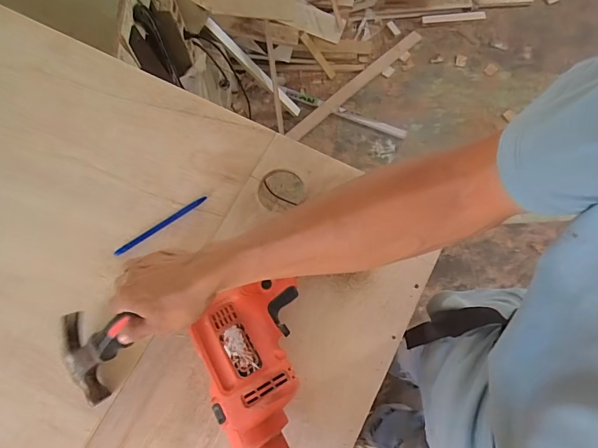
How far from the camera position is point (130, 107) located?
1.930 ft

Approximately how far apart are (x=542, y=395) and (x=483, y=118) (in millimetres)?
1336

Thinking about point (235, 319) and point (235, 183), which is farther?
point (235, 183)

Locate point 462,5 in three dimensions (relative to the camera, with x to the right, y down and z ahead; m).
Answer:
(0.643, -0.858, 1.579)

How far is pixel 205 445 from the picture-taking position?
0.457 m

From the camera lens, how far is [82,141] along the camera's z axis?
57.3cm

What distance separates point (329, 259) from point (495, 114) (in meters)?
1.351

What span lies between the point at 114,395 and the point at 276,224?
305mm

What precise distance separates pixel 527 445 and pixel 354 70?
1.483m

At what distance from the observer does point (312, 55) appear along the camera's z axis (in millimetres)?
1503

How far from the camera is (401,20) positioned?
1621mm

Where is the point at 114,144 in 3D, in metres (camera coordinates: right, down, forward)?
(-0.262, -0.113, 0.571)

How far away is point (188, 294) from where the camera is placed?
0.372 metres

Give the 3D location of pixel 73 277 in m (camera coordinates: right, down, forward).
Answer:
(-0.291, 0.069, 0.518)

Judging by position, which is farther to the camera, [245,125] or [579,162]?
[245,125]

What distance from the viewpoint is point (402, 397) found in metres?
1.201

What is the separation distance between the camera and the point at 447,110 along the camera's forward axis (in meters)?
1.455

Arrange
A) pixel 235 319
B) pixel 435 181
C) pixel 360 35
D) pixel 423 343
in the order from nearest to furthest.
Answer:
pixel 435 181
pixel 235 319
pixel 423 343
pixel 360 35

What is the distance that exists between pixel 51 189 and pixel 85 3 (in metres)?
0.369

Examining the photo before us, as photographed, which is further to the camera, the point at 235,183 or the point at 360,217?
the point at 235,183

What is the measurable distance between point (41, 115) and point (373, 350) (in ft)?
1.863

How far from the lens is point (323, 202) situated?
13.61 inches

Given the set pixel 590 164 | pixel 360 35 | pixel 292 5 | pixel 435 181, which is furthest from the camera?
pixel 360 35
